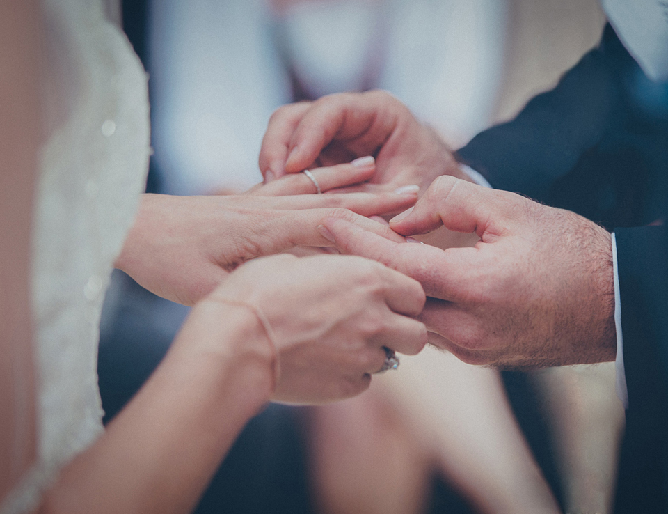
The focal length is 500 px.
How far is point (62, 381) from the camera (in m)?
0.147
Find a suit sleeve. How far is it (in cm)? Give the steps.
Pixel: (552, 128)
Edges: (491, 182), (619, 44)
Apparent size = sqrt((619 - 491)^2 + (182 - 44)^2) = 188 px
Physical size ≈ 12.2 cm
Depth = focal length * physical size / apparent size = 500 * 12.2 / 188 = 32.4 cm
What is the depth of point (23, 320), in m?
0.136
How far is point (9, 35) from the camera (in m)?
0.143
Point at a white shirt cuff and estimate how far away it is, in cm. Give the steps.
Pixel: (618, 329)
Edges: (614, 233), (625, 407)
Apparent size = sqrt((625 - 614)^2 + (407 - 233)^2) = 174 px
Physical size ≈ 8.1 cm
Depth = focal length * physical size / apparent size = 500 * 8.1 / 174 = 23.3 cm
